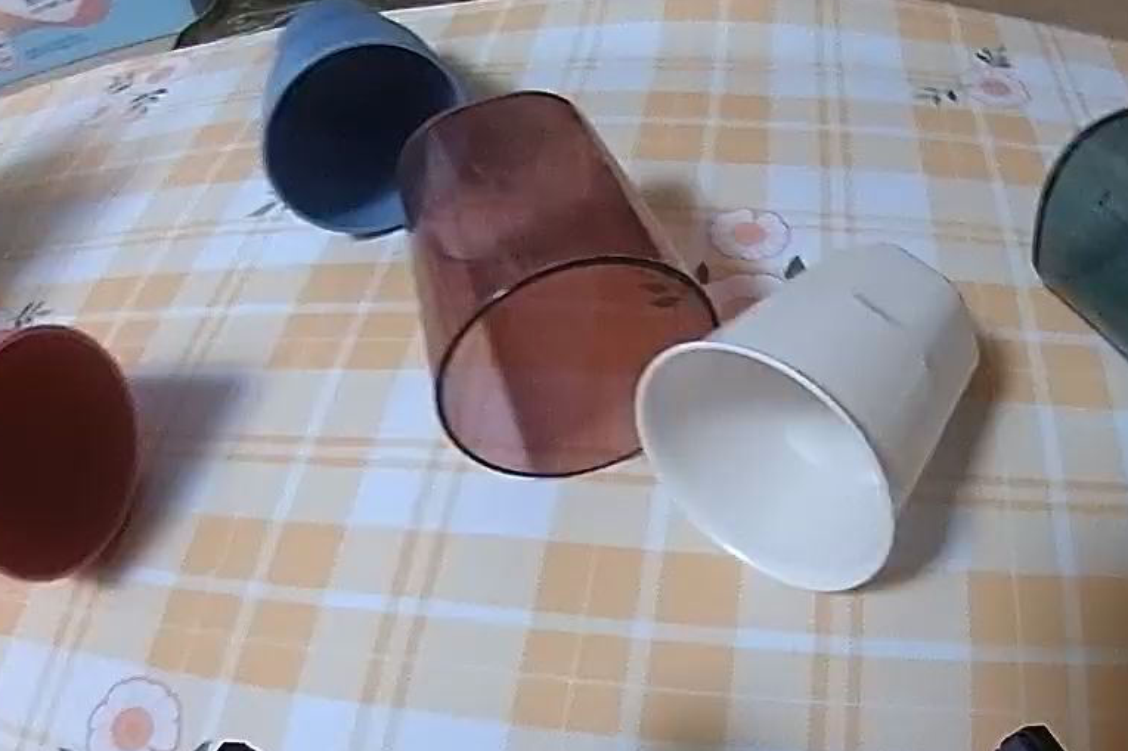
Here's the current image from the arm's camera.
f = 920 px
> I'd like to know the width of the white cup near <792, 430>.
roughly 0.057 m
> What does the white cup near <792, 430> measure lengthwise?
roughly 0.080 m
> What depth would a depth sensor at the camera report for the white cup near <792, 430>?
roughly 0.224 m
